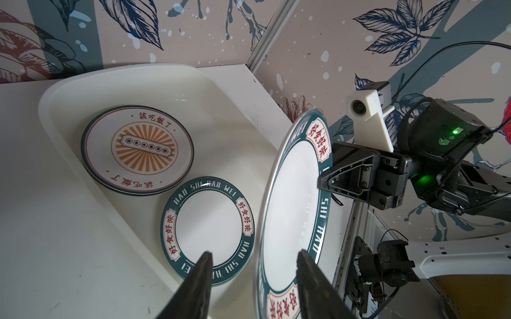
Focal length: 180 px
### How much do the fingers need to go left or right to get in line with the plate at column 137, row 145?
About 22.4 cm to the left.

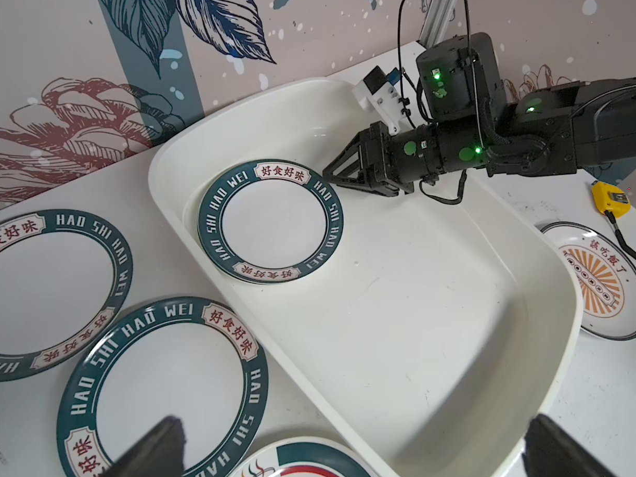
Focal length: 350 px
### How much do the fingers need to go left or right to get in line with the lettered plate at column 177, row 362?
About 18.0 cm to the left.

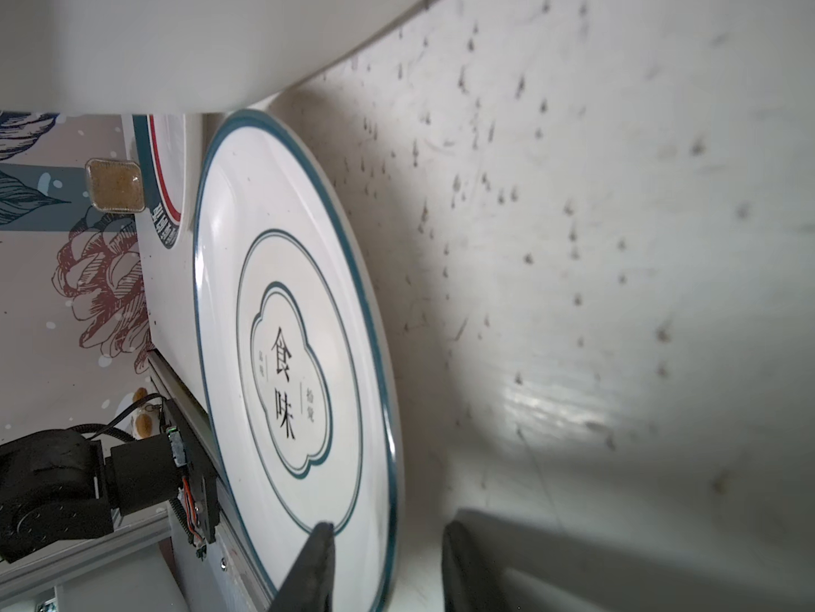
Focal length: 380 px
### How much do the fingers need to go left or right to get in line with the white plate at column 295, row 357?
About 3.7 cm to the left.

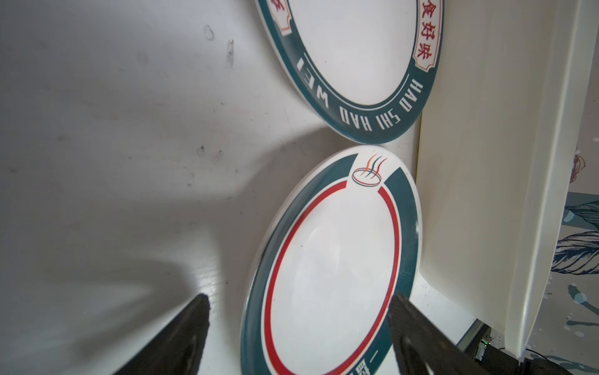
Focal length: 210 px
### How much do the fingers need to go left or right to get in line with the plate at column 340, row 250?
About 3.1 cm to the right.

